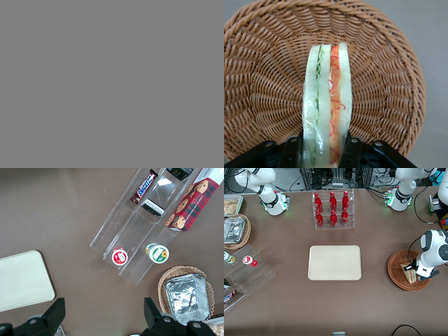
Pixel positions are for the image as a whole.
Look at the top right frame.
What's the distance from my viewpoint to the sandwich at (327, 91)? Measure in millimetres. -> 132
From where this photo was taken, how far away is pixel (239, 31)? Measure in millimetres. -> 161
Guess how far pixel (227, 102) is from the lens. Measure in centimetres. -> 19.6
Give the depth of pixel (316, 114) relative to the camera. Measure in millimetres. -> 124
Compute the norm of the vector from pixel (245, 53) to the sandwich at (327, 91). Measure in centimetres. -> 13.5
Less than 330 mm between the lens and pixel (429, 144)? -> Yes.
